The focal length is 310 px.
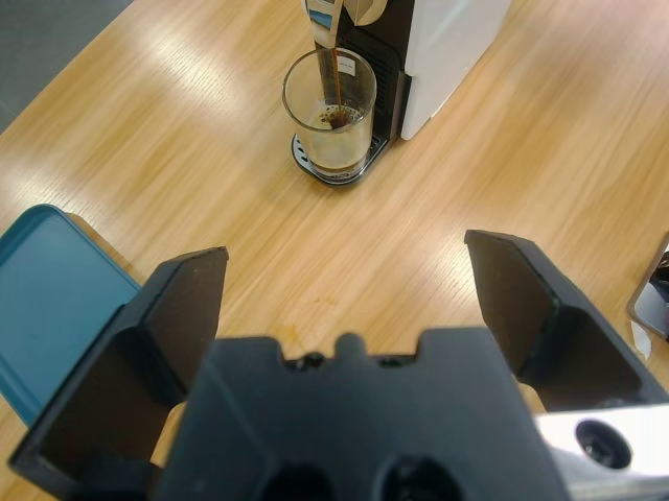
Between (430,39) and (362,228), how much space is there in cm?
16.6

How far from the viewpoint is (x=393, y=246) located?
32.0 centimetres

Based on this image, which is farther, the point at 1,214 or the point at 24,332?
the point at 1,214

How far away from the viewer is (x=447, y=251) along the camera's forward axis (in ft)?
1.040

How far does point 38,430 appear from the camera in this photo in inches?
2.06

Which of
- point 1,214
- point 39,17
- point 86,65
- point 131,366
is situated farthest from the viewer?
point 39,17

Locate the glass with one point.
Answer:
[329, 116]

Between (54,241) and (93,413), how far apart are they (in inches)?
15.22

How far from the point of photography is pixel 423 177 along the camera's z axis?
0.333 metres

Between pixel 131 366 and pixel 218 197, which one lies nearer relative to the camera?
pixel 131 366

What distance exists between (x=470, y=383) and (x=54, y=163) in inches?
19.37

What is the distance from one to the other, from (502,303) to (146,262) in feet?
1.138

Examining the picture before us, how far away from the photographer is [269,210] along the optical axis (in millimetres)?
334

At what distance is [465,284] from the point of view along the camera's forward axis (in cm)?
31.0

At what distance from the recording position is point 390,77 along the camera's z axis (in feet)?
0.796

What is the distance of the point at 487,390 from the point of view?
48mm

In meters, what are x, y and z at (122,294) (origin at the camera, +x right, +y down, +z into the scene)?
(-0.227, 0.025, 0.322)

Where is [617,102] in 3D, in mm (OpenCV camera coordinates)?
(309, -189, 339)
